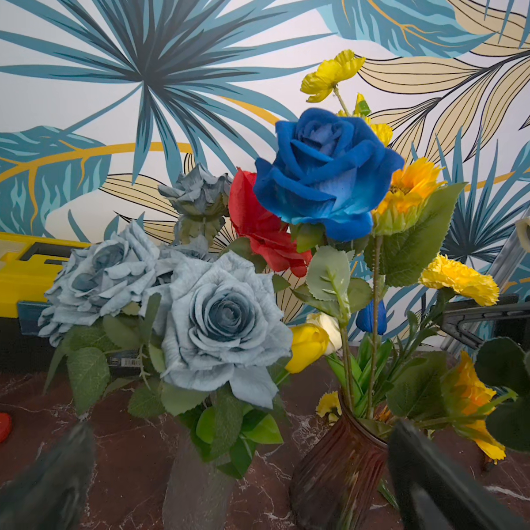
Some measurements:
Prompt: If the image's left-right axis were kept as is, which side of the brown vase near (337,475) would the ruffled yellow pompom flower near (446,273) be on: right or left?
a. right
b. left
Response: a

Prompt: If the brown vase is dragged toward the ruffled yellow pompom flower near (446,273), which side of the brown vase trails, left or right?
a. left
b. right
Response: a

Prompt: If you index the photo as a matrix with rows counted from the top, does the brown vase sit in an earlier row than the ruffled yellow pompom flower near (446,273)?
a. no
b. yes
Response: a

